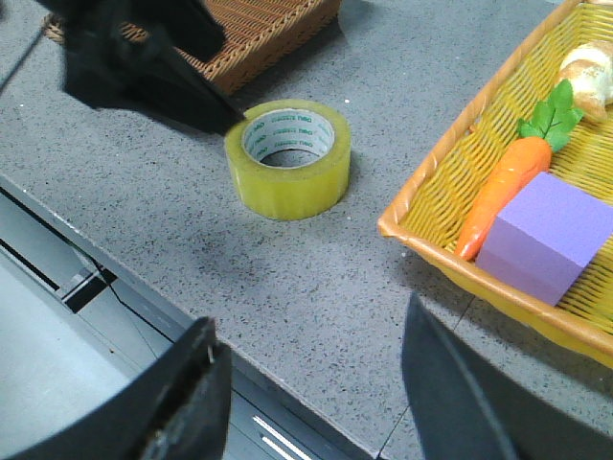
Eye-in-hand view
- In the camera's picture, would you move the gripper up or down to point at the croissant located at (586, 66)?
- up
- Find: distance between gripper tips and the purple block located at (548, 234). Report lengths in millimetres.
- 242 mm
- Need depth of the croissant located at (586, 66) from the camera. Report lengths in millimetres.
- 438 mm
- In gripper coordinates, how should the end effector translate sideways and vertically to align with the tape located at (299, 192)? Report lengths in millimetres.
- 9 mm left / 45 mm down
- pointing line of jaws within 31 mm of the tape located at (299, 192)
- no
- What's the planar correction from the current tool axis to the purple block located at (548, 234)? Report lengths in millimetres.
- 152 mm right / 45 mm down
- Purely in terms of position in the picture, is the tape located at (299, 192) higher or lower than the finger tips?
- higher
